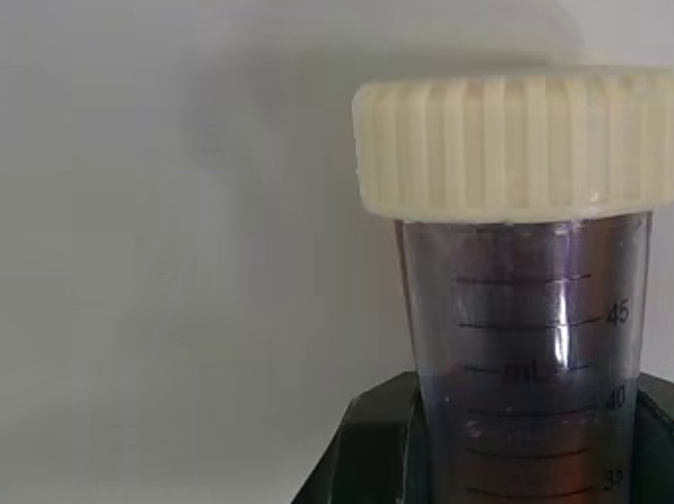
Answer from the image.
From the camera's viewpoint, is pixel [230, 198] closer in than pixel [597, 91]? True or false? False
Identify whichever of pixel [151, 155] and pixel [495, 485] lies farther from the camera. Looks like pixel [151, 155].
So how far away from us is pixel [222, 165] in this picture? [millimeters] About 103 mm.
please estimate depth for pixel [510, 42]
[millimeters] About 97 mm from the camera.
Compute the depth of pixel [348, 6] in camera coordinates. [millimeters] Looks like 98 mm.
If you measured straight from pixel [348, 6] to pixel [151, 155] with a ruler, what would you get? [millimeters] 31 mm
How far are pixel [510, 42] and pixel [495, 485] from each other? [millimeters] I get 54 mm.
